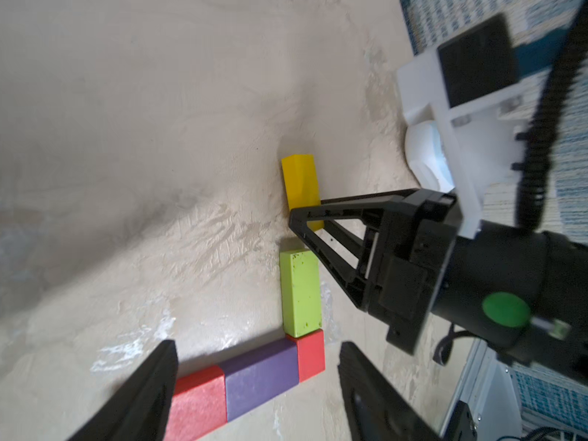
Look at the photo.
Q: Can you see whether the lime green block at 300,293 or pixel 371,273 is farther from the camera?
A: The lime green block at 300,293.
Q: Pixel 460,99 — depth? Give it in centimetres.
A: 12.3cm.
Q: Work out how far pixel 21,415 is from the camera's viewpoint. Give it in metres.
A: 0.095m.
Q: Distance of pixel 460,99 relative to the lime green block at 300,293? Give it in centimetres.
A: 14.7cm.
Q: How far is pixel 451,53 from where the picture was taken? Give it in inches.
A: 4.8in.
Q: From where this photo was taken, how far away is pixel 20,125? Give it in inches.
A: 3.8in.
